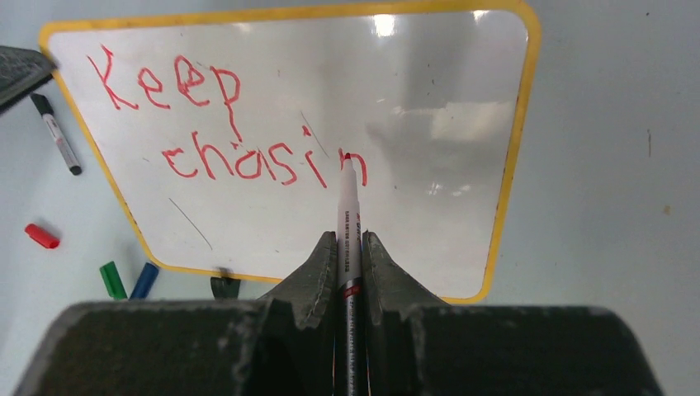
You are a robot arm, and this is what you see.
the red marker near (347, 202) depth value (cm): 15.6
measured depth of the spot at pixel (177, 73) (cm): 21.8
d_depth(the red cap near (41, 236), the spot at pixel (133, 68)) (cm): 16.3
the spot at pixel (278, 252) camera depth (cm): 28.5
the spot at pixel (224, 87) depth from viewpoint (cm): 21.6
